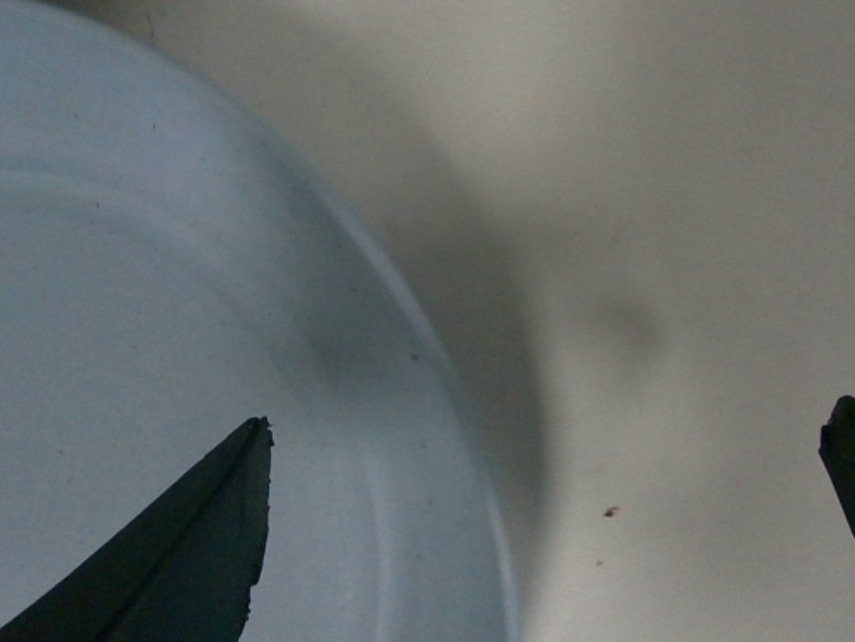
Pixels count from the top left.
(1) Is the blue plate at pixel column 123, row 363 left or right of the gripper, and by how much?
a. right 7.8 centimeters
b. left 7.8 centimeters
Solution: b
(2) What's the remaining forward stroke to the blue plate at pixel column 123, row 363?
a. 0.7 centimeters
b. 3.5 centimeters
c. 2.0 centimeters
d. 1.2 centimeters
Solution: b
